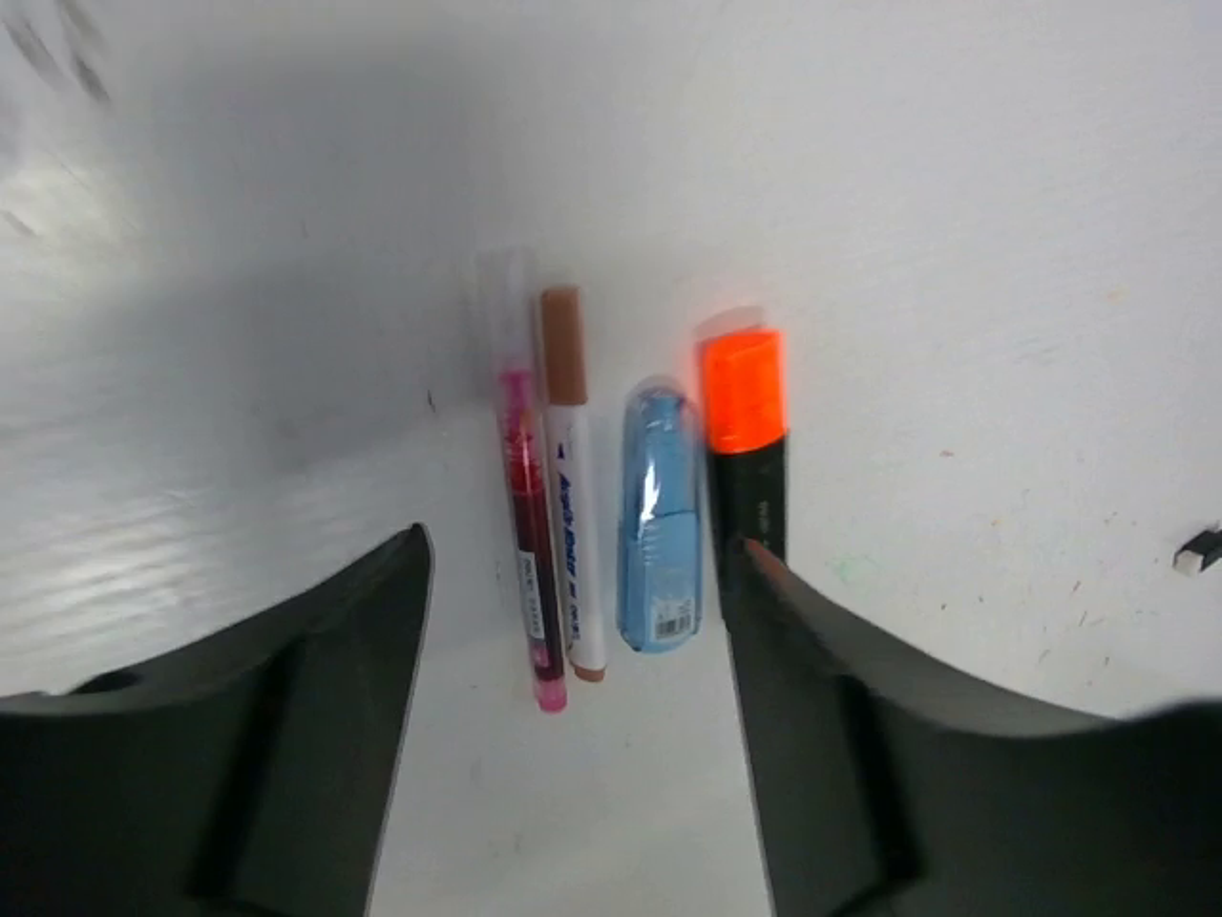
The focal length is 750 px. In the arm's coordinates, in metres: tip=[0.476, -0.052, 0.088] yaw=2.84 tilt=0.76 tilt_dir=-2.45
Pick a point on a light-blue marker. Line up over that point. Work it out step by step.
Light-blue marker: pixel (661, 520)
Spot straight below the gripper: (477, 469)
Error right in the image ~ 0.053 m
Error up in the image ~ -0.019 m
Image right, in the arm's axes = (cos(yaw), sin(yaw)) = (cos(2.84), sin(2.84)) = (-0.955, 0.297)
Image up, in the arm's axes = (-sin(yaw), cos(yaw)) = (-0.297, -0.955)
Move = error right * image right + error up * image up = 0.053 * (-0.955, 0.297) + (-0.019) * (-0.297, -0.955) = (-0.045, 0.034) m
New position = tip + move = (0.476, -0.052) + (-0.045, 0.034) = (0.431, -0.018) m
Distance to move = sqrt((-0.045)**2 + 0.034**2) = 0.056 m
Lined up to begin with (within 0.02 m)? 0.056 >= 0.02, so no
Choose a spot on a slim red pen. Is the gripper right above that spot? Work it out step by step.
Slim red pen: pixel (526, 554)
Spot straight below the gripper: (477, 469)
Error right in the image ~ 0.012 m
Error up in the image ~ -0.026 m
Image right, in the arm's axes = (cos(yaw), sin(yaw)) = (cos(2.84), sin(2.84)) = (-0.955, 0.297)
Image up, in the arm's axes = (-sin(yaw), cos(yaw)) = (-0.297, -0.955)
Move = error right * image right + error up * image up = 0.012 * (-0.955, 0.297) + (-0.026) * (-0.297, -0.955) = (-0.004, 0.028) m
New position = tip + move = (0.476, -0.052) + (-0.004, 0.028) = (0.472, -0.024) m
Distance to move = sqrt((-0.004)**2 + 0.028**2) = 0.028 m
Lined up (within 0.02 m)? 0.028 >= 0.02, so no
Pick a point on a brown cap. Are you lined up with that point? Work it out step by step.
Brown cap: pixel (564, 348)
Spot straight below the gripper: (477, 469)
Error right in the image ~ 0.022 m
Error up in the image ~ 0.034 m
Image right, in the arm's axes = (cos(yaw), sin(yaw)) = (cos(2.84), sin(2.84)) = (-0.955, 0.297)
Image up, in the arm's axes = (-sin(yaw), cos(yaw)) = (-0.297, -0.955)
Move = error right * image right + error up * image up = 0.022 * (-0.955, 0.297) + 0.034 * (-0.297, -0.955) = (-0.031, -0.026) m
New position = tip + move = (0.476, -0.052) + (-0.031, -0.026) = (0.445, -0.078) m
Distance to move = sqrt((-0.031)**2 + (-0.026)**2) = 0.040 m
Lined up (within 0.02 m)? 0.040 >= 0.02, so no
